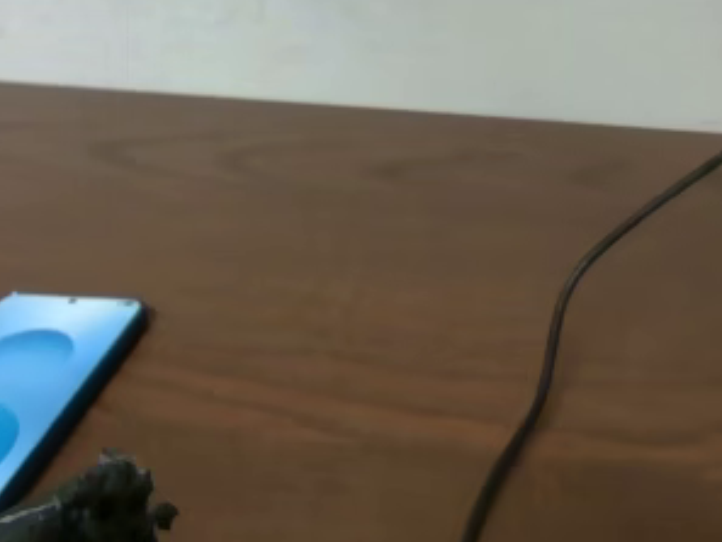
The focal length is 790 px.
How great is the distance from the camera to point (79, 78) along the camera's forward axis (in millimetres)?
683

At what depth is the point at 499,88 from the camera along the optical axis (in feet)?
1.934

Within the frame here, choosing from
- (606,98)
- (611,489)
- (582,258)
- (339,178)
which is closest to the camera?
(611,489)

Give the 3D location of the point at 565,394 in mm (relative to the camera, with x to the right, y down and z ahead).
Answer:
(91, 55, 344)

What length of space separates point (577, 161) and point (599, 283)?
0.149m

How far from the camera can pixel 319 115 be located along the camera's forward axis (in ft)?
2.043

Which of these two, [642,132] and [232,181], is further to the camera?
[642,132]

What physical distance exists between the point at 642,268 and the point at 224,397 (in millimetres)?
227

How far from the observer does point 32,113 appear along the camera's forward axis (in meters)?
0.648

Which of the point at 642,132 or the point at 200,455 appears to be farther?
the point at 642,132

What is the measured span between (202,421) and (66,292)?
133mm

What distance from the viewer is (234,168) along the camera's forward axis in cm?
55.2

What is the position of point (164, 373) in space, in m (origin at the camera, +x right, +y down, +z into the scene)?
(-0.086, 0.045, 0.380)

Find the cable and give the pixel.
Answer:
(545,377)

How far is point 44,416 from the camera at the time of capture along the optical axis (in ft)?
1.145

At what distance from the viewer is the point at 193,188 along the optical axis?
531mm

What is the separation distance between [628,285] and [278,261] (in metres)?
0.192

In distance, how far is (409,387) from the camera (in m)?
0.357
